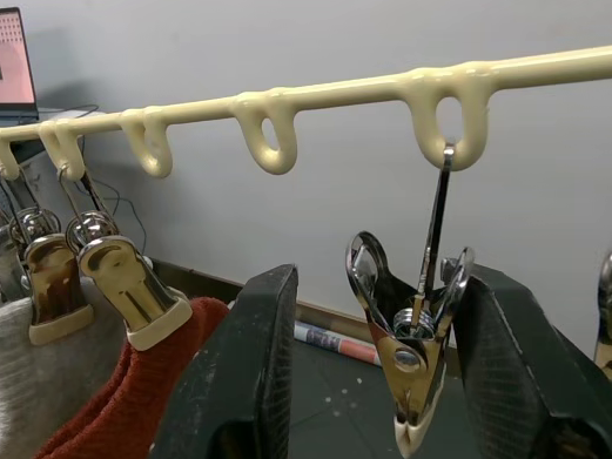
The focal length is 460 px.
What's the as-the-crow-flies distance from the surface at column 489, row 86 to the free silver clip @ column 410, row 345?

2 in

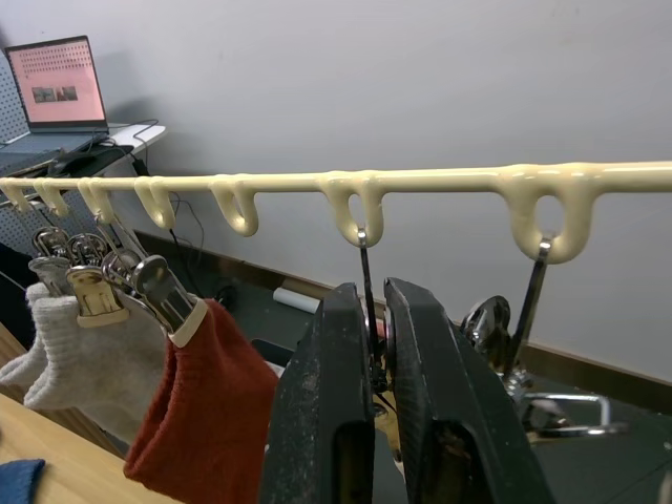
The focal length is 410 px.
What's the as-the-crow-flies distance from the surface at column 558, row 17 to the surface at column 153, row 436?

31 in

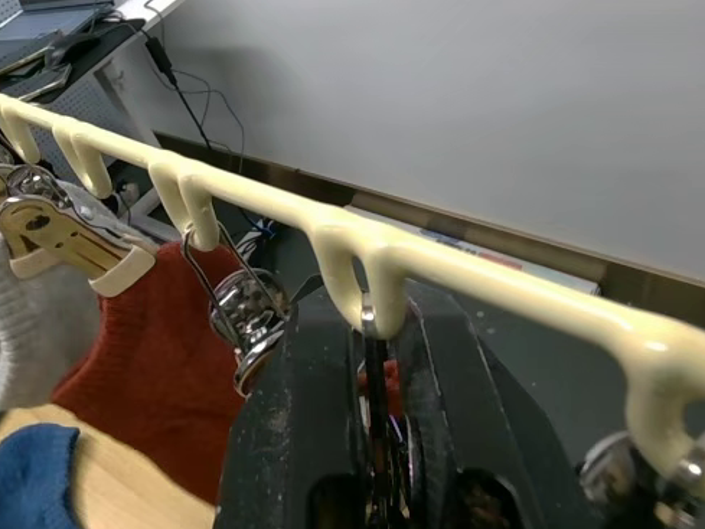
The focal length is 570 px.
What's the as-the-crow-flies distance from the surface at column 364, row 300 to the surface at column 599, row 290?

49 in

